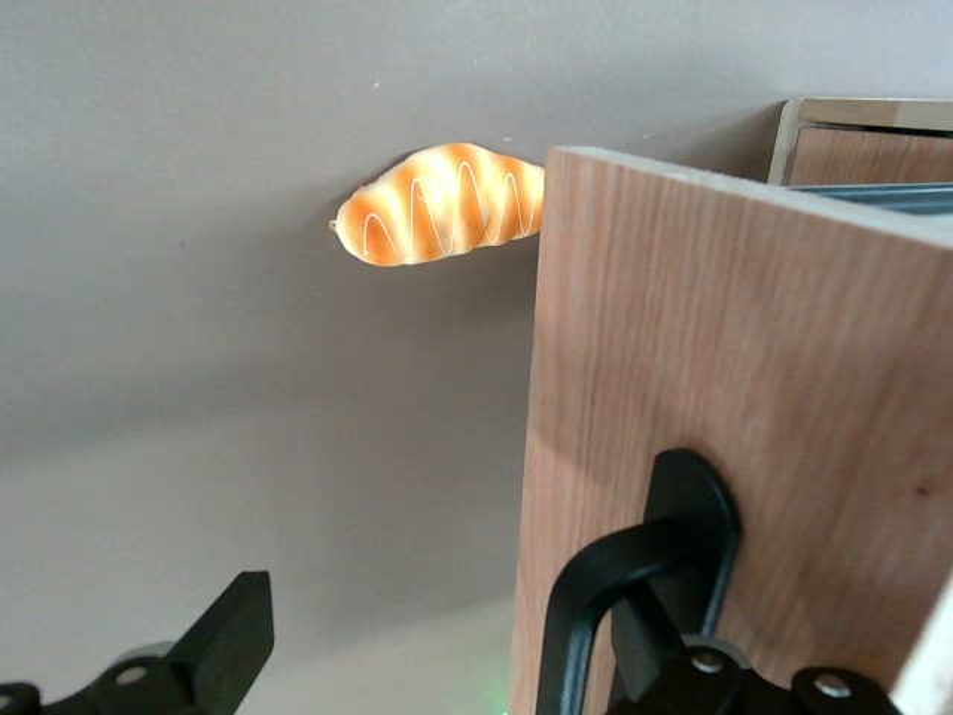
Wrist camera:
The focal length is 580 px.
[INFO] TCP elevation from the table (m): 0.228
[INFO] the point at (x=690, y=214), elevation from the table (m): 0.236
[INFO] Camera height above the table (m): 0.349
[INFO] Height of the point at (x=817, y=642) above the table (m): 0.296
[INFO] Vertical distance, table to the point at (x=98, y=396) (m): 0.000
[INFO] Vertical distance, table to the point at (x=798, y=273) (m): 0.268
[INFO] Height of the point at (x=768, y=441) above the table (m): 0.273
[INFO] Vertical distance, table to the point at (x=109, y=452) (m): 0.000
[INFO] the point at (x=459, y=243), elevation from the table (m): 0.034
